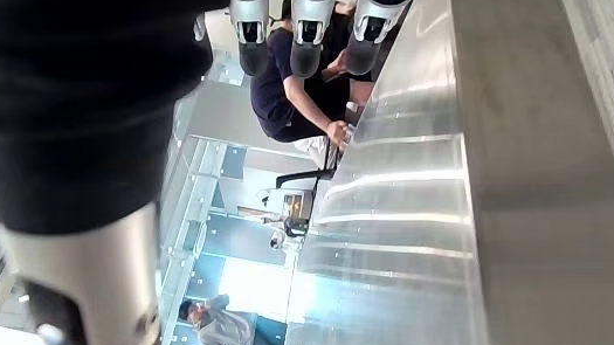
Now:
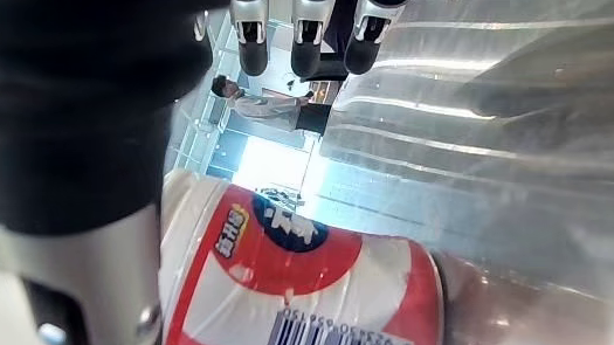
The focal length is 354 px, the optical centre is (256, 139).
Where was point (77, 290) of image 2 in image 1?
on the gripper
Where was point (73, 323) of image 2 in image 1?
on the gripper
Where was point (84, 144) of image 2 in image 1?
on the gripper
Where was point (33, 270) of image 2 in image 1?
on the gripper
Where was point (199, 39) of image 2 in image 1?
on the gripper
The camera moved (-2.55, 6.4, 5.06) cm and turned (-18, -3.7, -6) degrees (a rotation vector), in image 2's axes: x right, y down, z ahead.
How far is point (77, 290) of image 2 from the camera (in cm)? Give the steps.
In image 1: it moves with the camera, so can't triangulate
Depth by eye ~ 6.5 cm
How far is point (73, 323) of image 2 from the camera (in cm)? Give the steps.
In image 1: it moves with the camera, so can't triangulate
Depth by eye ~ 6.8 cm
